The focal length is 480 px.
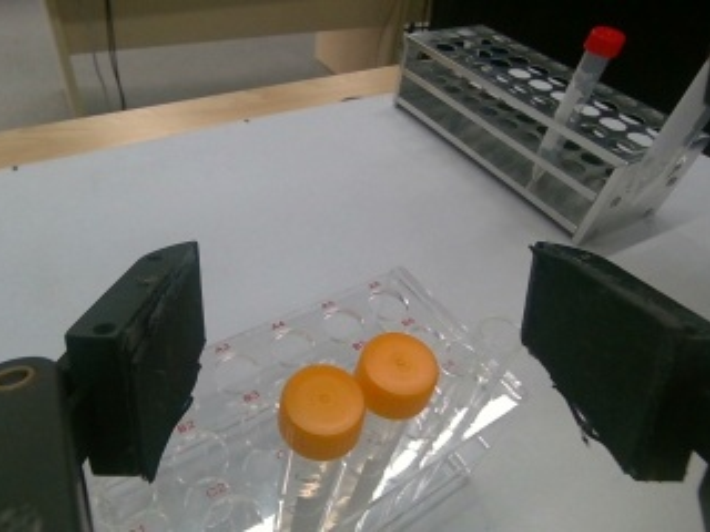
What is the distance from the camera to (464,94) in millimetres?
442

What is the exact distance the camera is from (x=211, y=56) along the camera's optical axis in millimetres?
2216

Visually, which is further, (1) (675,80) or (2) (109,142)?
(1) (675,80)

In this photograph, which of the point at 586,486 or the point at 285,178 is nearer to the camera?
the point at 586,486

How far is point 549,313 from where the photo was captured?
9.7 cm

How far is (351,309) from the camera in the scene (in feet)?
0.675

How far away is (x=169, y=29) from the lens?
4.564 feet

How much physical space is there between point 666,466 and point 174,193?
1.137 feet

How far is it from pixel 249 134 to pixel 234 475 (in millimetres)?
346

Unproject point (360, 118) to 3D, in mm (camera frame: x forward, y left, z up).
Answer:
(483, -5, 147)

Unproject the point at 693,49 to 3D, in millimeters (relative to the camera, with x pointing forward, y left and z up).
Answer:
(938, -621, 399)

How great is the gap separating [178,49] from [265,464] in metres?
2.482

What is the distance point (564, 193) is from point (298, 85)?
33.5 centimetres

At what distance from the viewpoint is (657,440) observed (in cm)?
7.4

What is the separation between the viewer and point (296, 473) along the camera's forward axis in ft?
0.414

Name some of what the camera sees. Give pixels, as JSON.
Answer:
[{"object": "clear plastic rack", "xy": [289, 333]}]

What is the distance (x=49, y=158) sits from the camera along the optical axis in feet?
1.313

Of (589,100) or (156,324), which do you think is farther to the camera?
(589,100)
